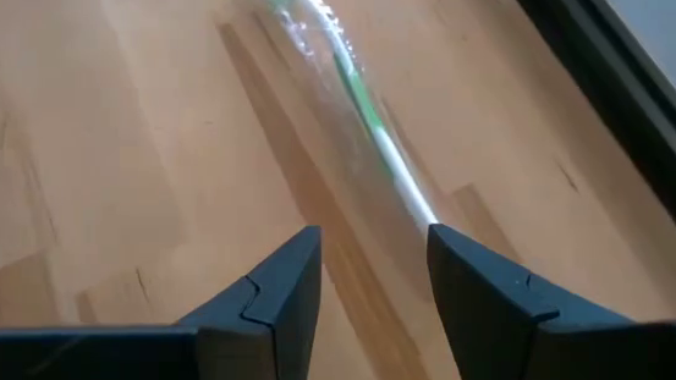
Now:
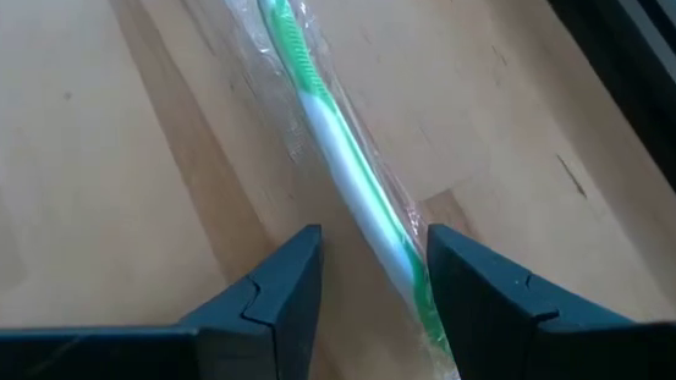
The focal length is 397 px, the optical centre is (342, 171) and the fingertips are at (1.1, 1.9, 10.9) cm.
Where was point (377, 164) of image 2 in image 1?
[414, 163]
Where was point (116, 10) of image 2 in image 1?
[238, 69]
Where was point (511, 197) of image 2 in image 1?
[518, 191]
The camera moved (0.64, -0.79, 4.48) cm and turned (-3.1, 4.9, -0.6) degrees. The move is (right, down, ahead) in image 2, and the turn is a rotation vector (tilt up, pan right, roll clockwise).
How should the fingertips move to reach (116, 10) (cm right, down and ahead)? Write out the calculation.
In image 1: (238, 69)
Lens distortion: small
With the camera's turn undone = (238, 69) rotated by (3.1, -4.9, 0.6) degrees = (200, 41)
Shift in x = 200 - 116 = 84 px
Pixels from centre = 200 - 342 = -142 px
Depth = (focal length * move right - pixels from centre * move ahead) / shift = (397 * 0.64 - (-142) * 4.48) / 84 = (254.08 - (-636.16)) / 84 = 890.24 / 84 = 10.6 cm
Right of the camera = (x - centre x) * depth / focal length = (116 - 342) * 10.6 / 397 = -6.0 cm
Down from the camera = (y - centre y) * depth / focal length = (10 - 171) * 10.6 / 397 = -4.3 cm
Offset = (right, down, depth) - fingertips = (-6.0, -4.3, 10.6) - (1.1, 1.9, 10.9) = (-7.1, -6.2, -0.3) cm
Is that point where the fingertips would close? no
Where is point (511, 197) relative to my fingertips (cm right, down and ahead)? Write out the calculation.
In image 1: (518, 191)
Lens distortion: small
With the camera's turn undone = (518, 191) rotated by (3.1, -4.9, 0.6) degrees = (478, 171)
Shift in x = 478 - 511 = -33 px
Pixels from centre = 478 - 342 = 136 px
Depth = (focal length * move right - pixels from centre * move ahead) / shift = (397 * 0.64 - 136 * 4.48) / (-33) = (254.08 - 609.28) / (-33) = -355.2 / (-33) = 10.8 cm
Right of the camera = (x - centre x) * depth / focal length = (511 - 342) * 10.8 / 397 = 4.6 cm
Down from the camera = (y - centre y) * depth / focal length = (197 - 171) * 10.8 / 397 = 0.7 cm
Offset = (right, down, depth) - fingertips = (4.6, 0.7, 10.8) - (1.1, 1.9, 10.9) = (3.5, -1.2, -0.1) cm
Is that point where the fingertips would close? maybe
